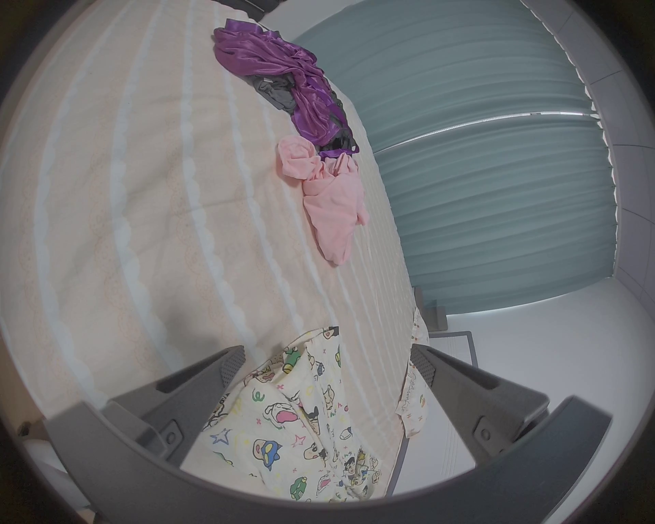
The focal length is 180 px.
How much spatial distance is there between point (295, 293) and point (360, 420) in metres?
0.379

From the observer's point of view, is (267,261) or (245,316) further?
(267,261)

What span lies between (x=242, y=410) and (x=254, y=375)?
4.2 centimetres

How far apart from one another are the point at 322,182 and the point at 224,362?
0.950 feet

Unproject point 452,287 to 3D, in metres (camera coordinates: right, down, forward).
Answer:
(1.209, 0.247, 1.469)

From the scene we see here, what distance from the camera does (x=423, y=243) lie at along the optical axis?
1417 mm

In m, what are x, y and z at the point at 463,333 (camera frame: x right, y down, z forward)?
(1.172, 0.609, 1.216)

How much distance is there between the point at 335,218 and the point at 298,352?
8.69 inches

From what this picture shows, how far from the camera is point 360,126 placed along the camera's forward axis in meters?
0.948

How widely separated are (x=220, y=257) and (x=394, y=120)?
1601 mm

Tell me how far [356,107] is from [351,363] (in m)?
1.761

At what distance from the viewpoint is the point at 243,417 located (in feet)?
0.440

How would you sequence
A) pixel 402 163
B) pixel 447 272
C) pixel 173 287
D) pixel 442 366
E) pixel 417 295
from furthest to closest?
pixel 417 295, pixel 447 272, pixel 402 163, pixel 173 287, pixel 442 366

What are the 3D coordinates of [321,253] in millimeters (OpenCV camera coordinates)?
(-9, -16, 330)

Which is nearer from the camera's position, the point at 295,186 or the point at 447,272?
the point at 295,186

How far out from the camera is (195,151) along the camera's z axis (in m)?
0.152

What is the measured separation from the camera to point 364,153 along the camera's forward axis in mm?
851

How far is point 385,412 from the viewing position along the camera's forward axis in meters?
0.478

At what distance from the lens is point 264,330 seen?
0.199 m

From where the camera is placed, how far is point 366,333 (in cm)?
43.6

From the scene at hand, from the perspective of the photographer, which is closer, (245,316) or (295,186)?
(245,316)

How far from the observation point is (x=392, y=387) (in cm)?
56.3

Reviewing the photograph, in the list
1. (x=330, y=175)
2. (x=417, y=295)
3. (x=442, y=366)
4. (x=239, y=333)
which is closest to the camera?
(x=442, y=366)
